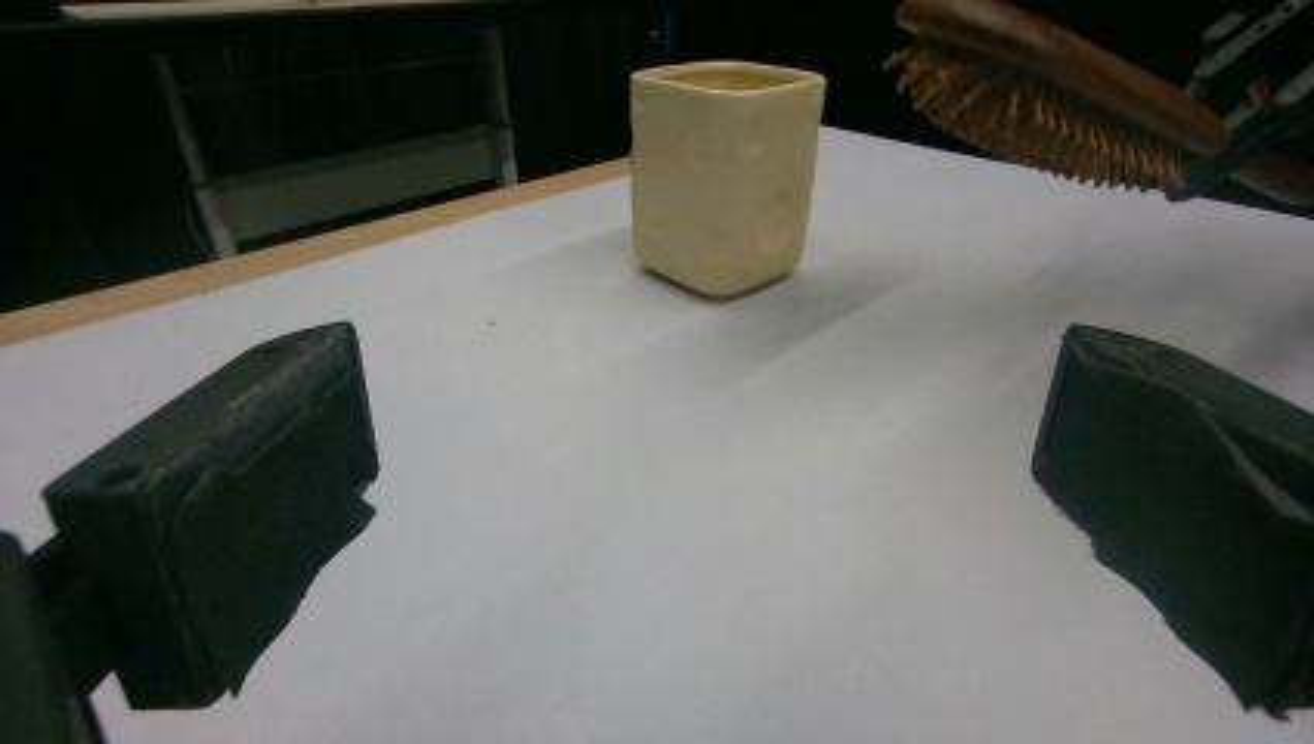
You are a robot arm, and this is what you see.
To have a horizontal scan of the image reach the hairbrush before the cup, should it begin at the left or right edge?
Right
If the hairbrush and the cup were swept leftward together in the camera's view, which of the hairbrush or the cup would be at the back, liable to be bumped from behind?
The hairbrush
